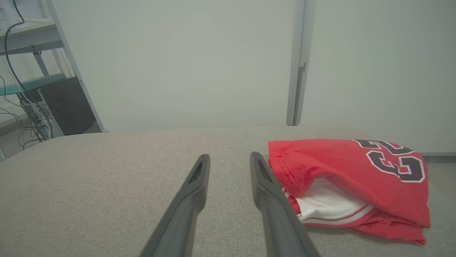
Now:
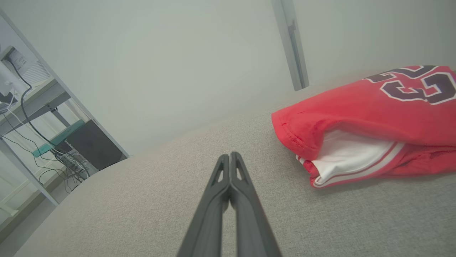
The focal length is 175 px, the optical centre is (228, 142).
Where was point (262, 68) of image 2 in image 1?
[264, 93]
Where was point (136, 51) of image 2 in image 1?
[152, 31]
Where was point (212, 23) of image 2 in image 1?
[234, 36]
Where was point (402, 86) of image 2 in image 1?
[383, 158]
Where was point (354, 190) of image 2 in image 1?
[322, 234]
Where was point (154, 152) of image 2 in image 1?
[138, 137]
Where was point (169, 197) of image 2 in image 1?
[145, 189]
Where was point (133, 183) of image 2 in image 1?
[107, 162]
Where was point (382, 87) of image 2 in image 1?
[368, 154]
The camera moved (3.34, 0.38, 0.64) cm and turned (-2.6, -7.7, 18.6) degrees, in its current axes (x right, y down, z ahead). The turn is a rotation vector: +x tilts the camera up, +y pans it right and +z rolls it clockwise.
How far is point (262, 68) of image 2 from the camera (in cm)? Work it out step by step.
Match in image 1: (264, 93)
Lens distortion: small
Corrected for the turn = (264, 93) rotated by (2.6, 7.7, -18.6) degrees = (270, 69)
Disparity in x = 270 - 262 = 8 px, too small to triangulate
Depth ≈ 75.3 cm
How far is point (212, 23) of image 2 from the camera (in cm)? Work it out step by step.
Match in image 1: (234, 36)
Lens distortion: small
Corrected for the turn = (234, 36) rotated by (2.6, 7.7, -18.6) degrees = (221, 25)
Disparity in x = 221 - 212 = 9 px, too small to triangulate
Depth ≈ 66.0 cm
